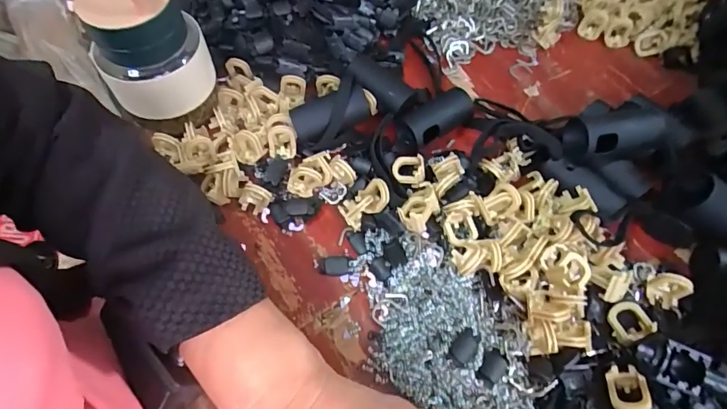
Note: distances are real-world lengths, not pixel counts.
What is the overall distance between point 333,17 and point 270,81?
3.33 inches

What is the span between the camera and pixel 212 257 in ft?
0.70

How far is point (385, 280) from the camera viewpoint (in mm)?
308

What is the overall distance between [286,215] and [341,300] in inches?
2.99

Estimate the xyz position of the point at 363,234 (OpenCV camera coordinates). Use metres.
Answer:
(0.000, 0.022, 0.322)

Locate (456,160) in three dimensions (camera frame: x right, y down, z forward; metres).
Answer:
(0.070, -0.033, 0.330)

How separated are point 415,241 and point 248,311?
0.14 meters

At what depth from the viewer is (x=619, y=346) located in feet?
0.92

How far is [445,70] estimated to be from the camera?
1.337ft

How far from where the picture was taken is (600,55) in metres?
0.42

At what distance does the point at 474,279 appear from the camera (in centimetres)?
30.3

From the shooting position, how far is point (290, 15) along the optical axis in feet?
1.29

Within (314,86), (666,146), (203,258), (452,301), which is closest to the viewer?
(203,258)

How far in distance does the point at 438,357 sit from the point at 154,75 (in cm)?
27.3

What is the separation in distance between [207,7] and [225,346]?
330 millimetres

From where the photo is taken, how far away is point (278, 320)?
0.22 meters

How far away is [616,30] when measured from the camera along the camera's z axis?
41.6 centimetres

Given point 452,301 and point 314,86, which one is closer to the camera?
point 452,301

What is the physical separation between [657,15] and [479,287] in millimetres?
323

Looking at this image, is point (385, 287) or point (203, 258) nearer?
point (203, 258)

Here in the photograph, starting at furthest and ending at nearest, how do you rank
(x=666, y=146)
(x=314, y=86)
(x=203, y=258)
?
(x=314, y=86)
(x=666, y=146)
(x=203, y=258)

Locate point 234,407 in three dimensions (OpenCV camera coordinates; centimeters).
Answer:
(-5.8, 9.2, 19.8)

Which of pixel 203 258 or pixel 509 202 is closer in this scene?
pixel 203 258
